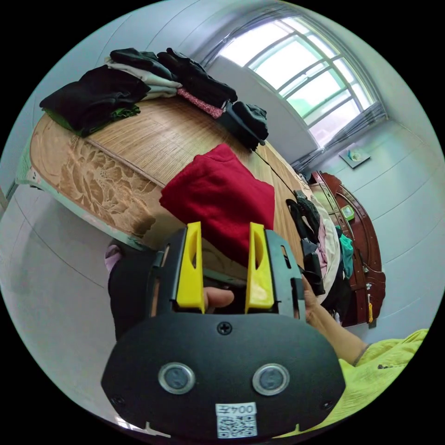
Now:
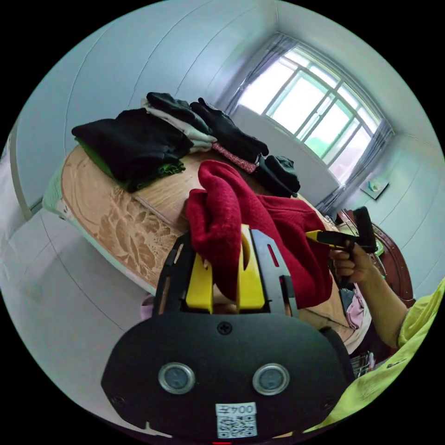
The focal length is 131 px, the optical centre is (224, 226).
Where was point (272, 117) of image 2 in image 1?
[255, 71]
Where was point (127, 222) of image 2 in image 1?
[80, 163]
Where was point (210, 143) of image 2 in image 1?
[174, 89]
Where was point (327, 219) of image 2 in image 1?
[300, 177]
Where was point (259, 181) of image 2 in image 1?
[224, 126]
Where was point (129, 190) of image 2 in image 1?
[83, 135]
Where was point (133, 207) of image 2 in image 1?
[86, 149]
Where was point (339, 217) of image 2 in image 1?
[313, 177]
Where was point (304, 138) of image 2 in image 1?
[287, 95]
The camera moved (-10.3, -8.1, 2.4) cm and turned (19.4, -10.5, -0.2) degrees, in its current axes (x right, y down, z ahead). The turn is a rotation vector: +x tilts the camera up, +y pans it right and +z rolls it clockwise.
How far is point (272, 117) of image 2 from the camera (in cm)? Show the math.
Same point in image 1: (255, 71)
Lens distortion: too large to triangulate
Depth by eye ~ 212.5 cm
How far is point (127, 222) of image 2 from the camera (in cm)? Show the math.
Same point in image 1: (80, 163)
Lens distortion: too large to triangulate
Depth by eye ~ 30.8 cm
